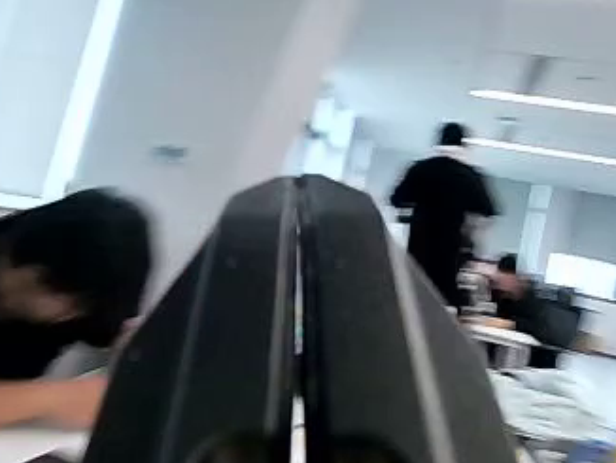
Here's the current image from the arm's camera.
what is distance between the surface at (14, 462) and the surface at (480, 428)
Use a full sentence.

A string stretched from the surface at (14, 462) to the surface at (480, 428) would measure 91 centimetres.

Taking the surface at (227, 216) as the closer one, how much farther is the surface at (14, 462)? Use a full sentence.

Measured from the camera, the surface at (14, 462) sits behind the surface at (227, 216) by 73 centimetres.

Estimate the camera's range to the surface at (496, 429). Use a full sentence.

The range from the camera to the surface at (496, 429) is 6 centimetres.

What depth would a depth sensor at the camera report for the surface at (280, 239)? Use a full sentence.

From the look of it, the surface at (280, 239) is 7 centimetres from the camera.

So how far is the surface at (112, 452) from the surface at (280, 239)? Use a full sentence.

Measured point to point, the surface at (112, 452) and the surface at (280, 239) are 3 centimetres apart.

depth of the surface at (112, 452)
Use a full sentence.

The depth of the surface at (112, 452) is 6 centimetres.

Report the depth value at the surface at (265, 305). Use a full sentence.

From the lens, the surface at (265, 305) is about 7 centimetres away.

